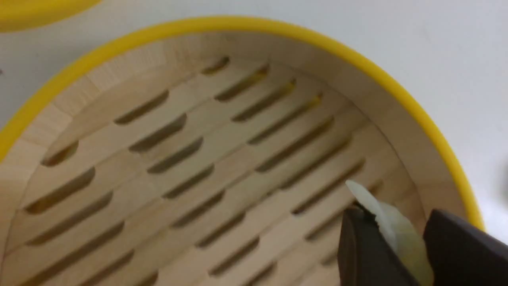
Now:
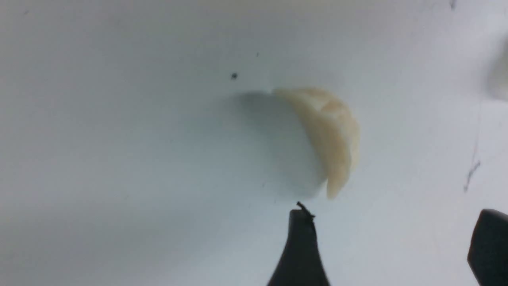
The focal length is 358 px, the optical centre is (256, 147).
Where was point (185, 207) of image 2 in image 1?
out of view
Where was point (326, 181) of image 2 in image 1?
out of view
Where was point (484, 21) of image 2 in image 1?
out of view
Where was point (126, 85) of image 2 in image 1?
out of view
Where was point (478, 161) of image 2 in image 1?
out of view
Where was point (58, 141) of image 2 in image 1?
out of view
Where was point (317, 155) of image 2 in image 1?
out of view
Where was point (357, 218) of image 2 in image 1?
out of view
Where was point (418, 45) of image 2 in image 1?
out of view
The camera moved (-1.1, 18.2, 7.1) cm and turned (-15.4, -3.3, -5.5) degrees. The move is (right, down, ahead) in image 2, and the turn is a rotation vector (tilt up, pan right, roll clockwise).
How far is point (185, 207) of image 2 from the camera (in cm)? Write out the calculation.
Same point in image 1: out of view, so can't triangulate
Depth by eye ~ 17.8 cm
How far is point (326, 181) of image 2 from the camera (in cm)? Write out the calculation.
Same point in image 1: out of view, so can't triangulate
Depth by eye ~ 18.7 cm
